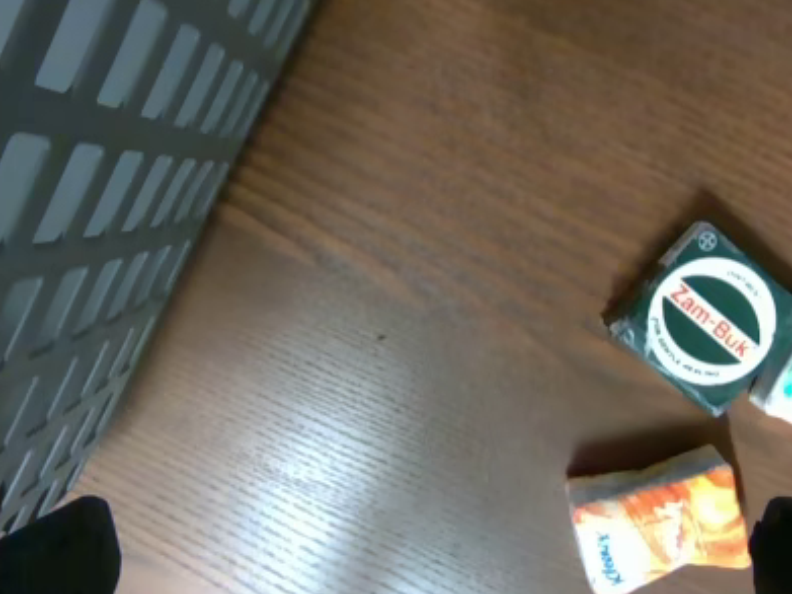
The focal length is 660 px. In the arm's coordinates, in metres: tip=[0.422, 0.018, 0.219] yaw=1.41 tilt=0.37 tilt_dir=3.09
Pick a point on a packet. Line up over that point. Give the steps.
Packet: at (655, 515)
Going straight down, the gripper lands at: (444, 333)
Gap right in the image ≈ 0.094 m
Gap up in the image ≈ -0.075 m
Image right, in the arm's axes = (cos(yaw), sin(yaw)) = (cos(1.41), sin(1.41)) = (0.160, 0.987)
Image up, in the arm's axes = (-sin(yaw), cos(yaw)) = (-0.987, 0.160)
Move = gap right × image right + gap up × image up = 0.094 × (0.160, 0.987) + (-0.075) × (-0.987, 0.160) = (0.089, 0.081) m
Target = tip + move = (0.422, 0.018) + (0.089, 0.081) = (0.511, 0.099) m
Distance to move = √(0.089² + 0.081²) = 0.120 m
Already lined up (within 0.02 m)? 0.120 ≥ 0.02, so no
